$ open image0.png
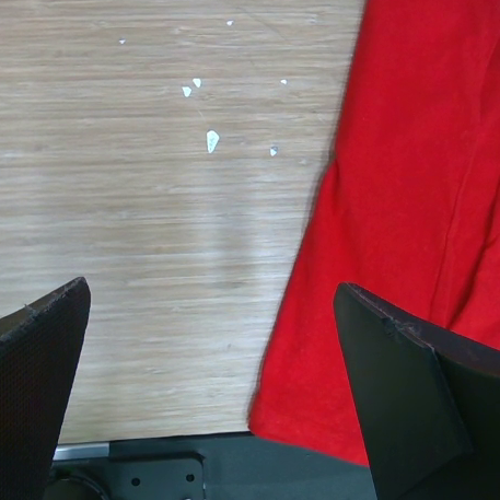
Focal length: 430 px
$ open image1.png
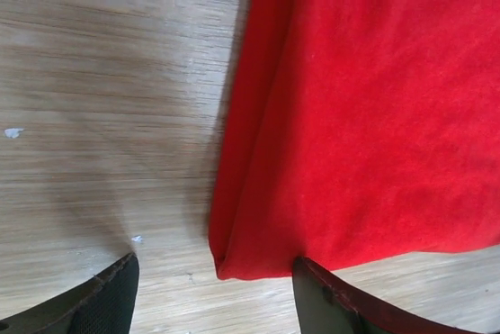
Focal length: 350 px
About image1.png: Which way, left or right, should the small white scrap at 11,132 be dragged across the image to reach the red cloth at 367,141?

right

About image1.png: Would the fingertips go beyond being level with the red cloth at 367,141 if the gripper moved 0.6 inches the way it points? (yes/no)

no

